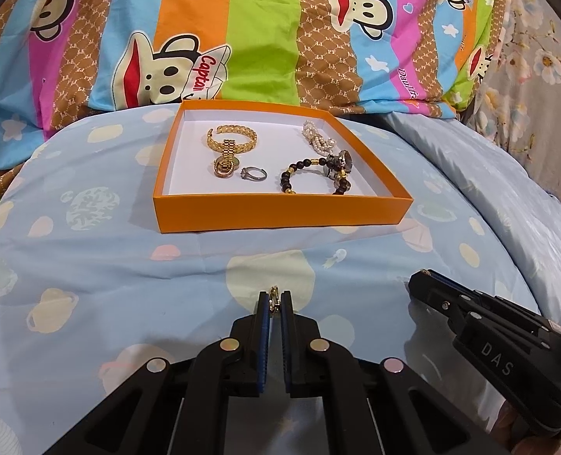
Prompt: What distance is point (260, 345) from the camera at? Round it.
Response: roughly 8 cm

Prompt: What distance is point (94, 168) from the camera at? Round it.
Response: roughly 18 cm

Prompt: What distance is point (227, 370) from the camera at? Round it.
Response: roughly 6 cm

Prompt: What distance is point (294, 136) from the camera at? Round it.
Response: roughly 30 cm

Prompt: What distance is point (268, 173) from the camera at? Round it.
Response: roughly 22 cm

Prompt: What distance is point (212, 329) from the camera at? Round it.
Response: roughly 11 cm

Prompt: Estimate how far from the lens point (433, 278) is. Round it.
Response: roughly 13 cm

